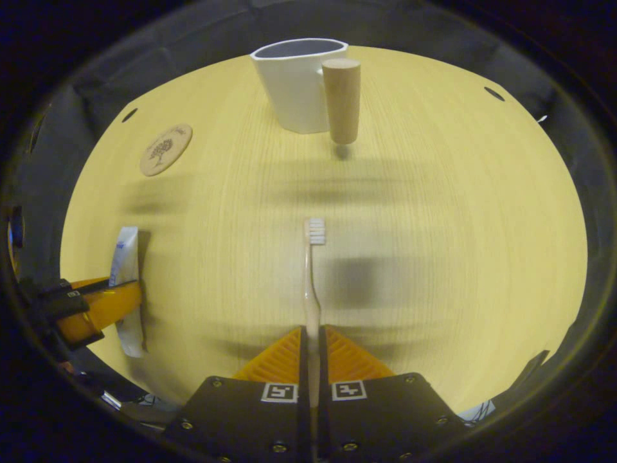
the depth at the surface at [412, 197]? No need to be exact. 155mm.
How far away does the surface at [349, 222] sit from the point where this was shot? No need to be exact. I'd say 156mm.
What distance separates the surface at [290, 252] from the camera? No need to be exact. Its depth is about 155mm.
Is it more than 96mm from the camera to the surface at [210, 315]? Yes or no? yes
